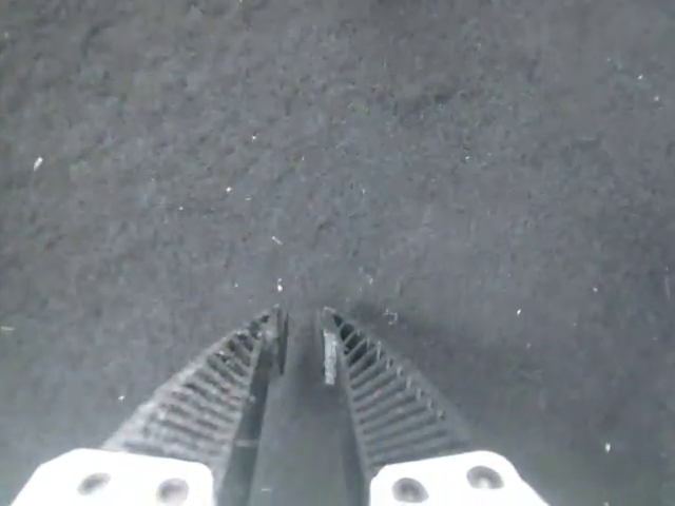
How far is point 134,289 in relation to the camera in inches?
5.36

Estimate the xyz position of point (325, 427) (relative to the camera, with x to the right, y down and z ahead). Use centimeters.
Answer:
(-0.2, 5.1, 13.5)

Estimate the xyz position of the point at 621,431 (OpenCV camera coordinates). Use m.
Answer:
(0.083, 0.053, 0.138)

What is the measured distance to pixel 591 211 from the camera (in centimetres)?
14.4

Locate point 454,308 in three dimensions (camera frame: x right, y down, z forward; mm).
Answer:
(35, 17, 138)

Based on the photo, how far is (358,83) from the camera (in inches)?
5.58

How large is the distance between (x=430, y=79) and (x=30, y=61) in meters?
0.12

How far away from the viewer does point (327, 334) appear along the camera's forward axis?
118 millimetres

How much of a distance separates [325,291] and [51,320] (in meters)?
0.08

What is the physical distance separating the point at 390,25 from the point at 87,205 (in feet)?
0.34

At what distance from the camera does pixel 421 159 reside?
0.461 ft

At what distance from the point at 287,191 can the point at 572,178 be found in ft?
0.28

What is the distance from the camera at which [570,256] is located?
14.0cm

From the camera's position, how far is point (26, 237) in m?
0.14

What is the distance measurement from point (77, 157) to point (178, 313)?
0.05 metres

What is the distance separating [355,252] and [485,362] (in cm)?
4.8

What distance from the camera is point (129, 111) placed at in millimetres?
140

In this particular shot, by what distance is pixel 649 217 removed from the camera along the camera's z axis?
146 mm
